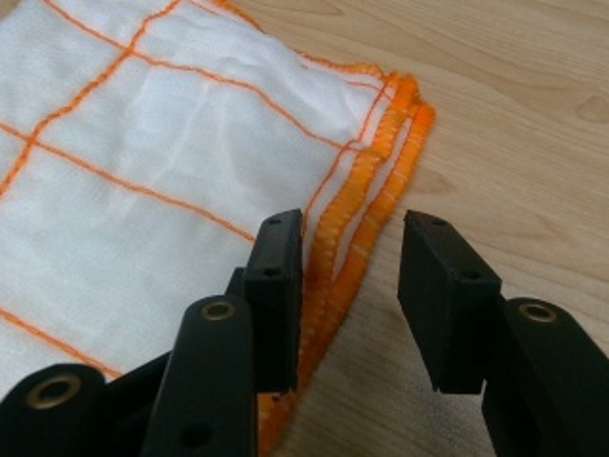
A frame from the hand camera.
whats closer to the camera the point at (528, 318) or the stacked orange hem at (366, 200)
point at (528, 318)
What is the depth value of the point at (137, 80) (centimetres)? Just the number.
14.2
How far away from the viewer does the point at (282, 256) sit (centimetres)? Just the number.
7.8
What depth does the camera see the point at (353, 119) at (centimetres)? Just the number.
14.0
